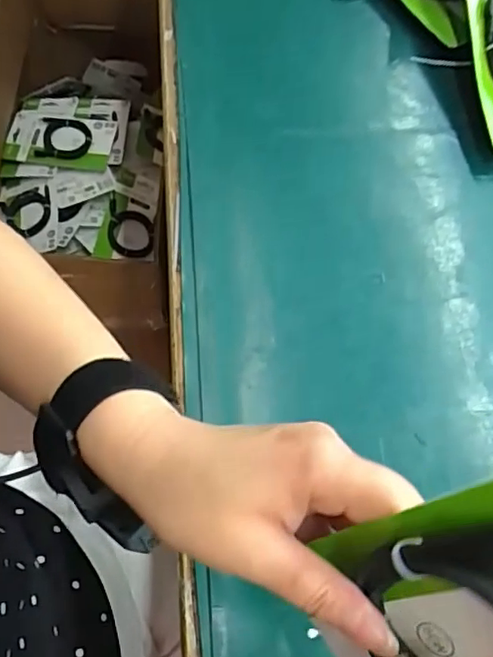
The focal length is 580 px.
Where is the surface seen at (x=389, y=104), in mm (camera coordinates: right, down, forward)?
(112, -172, 499)

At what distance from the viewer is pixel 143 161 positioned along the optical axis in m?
1.027

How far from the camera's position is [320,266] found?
1.410ft

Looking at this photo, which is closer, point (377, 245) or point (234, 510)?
point (234, 510)

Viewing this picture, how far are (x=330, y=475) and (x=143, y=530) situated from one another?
0.392 ft

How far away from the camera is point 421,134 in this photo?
49.1cm

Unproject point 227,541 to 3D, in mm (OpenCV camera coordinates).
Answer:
(-7, 78, 203)

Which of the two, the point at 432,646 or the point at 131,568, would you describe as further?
the point at 131,568

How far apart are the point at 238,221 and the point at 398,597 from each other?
0.302 metres

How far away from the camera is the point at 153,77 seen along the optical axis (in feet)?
3.991

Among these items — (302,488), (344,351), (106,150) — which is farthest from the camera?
(106,150)

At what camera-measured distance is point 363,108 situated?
49.8cm

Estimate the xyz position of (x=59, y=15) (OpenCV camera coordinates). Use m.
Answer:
(-0.349, -0.568, 1.161)

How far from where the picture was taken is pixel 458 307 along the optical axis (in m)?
0.428

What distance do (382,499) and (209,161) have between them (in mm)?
343

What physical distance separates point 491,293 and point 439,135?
140mm

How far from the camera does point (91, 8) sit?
3.713ft

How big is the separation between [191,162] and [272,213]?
0.079 m

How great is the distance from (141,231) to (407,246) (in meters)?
0.628

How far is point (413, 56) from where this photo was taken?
0.524 metres

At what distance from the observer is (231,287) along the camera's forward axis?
1.359 feet

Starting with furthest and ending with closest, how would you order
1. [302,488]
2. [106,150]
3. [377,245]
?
[106,150] > [377,245] > [302,488]
